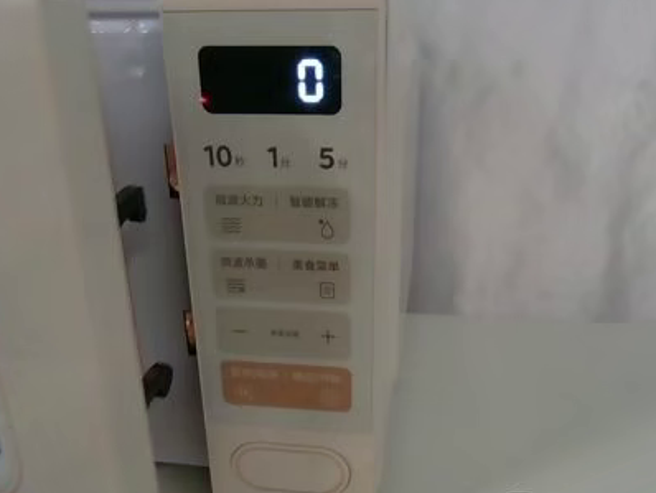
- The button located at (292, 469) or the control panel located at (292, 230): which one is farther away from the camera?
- Looks like the button.
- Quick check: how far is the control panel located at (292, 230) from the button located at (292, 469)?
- Best guess: 119 mm.
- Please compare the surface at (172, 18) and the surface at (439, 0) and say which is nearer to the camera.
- Going with the surface at (172, 18).
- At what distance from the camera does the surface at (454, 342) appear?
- The camera is 507 mm from the surface at (454, 342).
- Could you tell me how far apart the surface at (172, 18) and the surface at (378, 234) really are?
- I'd say 109 mm.
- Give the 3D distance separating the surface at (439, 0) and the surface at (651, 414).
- About 368 mm, straight-line.
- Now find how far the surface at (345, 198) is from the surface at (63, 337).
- 113 mm
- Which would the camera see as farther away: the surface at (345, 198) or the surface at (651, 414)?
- The surface at (651, 414) is the more distant one.
